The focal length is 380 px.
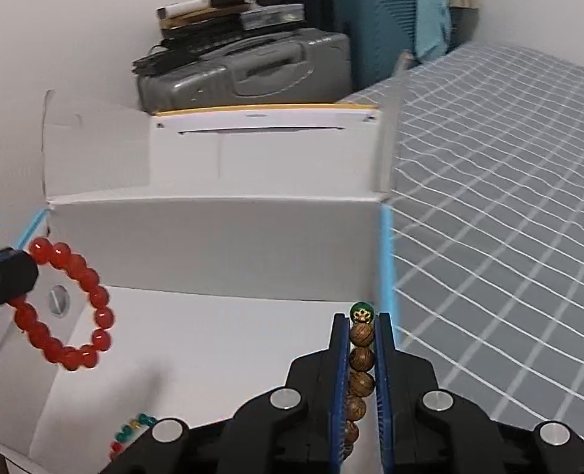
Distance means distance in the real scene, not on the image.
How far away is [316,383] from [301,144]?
1.476ft

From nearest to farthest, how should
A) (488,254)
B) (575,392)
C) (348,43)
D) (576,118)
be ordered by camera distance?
1. (575,392)
2. (488,254)
3. (576,118)
4. (348,43)

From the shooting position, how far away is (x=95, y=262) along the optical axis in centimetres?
38.1

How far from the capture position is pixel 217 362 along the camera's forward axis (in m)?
0.32

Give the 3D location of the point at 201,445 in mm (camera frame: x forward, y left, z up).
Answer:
(69, 21, -43)

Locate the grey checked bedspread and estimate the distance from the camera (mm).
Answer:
(569, 215), 422 mm

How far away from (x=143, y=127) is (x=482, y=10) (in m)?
1.04

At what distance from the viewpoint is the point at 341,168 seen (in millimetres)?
501

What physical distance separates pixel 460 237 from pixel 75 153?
0.46 metres

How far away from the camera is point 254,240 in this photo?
31.9cm

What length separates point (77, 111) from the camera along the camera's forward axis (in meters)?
0.37

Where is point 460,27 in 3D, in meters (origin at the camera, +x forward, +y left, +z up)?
(1.001, -0.519, 0.691)

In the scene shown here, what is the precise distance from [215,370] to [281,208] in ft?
0.51

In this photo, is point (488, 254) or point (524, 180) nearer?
point (488, 254)

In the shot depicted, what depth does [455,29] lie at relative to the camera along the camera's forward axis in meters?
1.01

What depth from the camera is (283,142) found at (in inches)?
20.03

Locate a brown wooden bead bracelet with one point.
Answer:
[359, 374]

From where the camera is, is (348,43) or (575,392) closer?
(575,392)

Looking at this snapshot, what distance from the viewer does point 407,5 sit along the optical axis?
0.79 m
